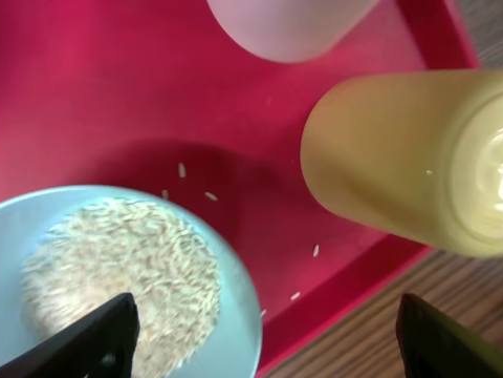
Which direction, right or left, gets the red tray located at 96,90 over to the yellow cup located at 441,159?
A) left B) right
B
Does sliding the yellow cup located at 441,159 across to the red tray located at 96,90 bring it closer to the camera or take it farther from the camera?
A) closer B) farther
B
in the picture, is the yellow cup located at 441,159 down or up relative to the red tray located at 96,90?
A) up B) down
B
